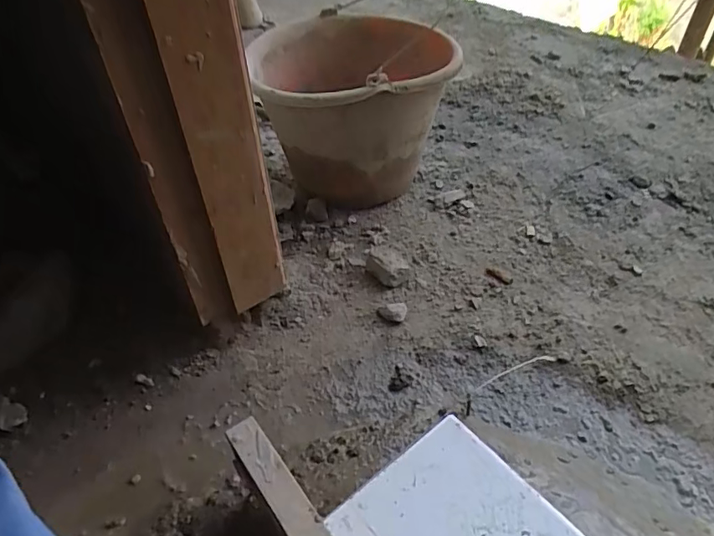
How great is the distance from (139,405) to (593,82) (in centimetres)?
96.1

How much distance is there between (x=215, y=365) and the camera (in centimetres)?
56.9

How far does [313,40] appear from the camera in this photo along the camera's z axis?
73.4cm

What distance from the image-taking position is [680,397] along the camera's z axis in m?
0.519

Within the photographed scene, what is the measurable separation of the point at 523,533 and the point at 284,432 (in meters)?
0.237

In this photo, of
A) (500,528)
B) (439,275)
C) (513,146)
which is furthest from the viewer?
(513,146)

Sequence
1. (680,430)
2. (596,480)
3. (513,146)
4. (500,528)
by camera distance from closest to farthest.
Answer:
(500,528) < (596,480) < (680,430) < (513,146)

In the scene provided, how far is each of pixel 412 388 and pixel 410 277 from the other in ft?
0.493

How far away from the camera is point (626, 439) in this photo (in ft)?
1.612

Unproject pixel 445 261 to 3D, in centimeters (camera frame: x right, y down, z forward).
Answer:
(11.5, -0.8, 67.1)

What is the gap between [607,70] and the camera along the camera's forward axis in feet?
3.388

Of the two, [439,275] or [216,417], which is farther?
[439,275]

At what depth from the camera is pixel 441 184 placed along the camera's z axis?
2.597 feet

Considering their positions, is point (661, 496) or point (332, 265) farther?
point (332, 265)

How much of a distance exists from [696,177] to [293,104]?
2.046ft

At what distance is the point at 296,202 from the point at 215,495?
421 mm

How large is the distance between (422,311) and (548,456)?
0.218 meters

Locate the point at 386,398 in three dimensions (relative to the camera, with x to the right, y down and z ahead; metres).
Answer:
(0.030, 0.135, 0.538)

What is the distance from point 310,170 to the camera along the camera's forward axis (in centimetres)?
68.5

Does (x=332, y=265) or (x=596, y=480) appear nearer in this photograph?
(x=596, y=480)

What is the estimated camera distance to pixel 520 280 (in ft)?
2.115

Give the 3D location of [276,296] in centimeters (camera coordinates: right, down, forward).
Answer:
(-9.1, 3.2, 59.3)

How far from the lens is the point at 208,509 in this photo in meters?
0.449
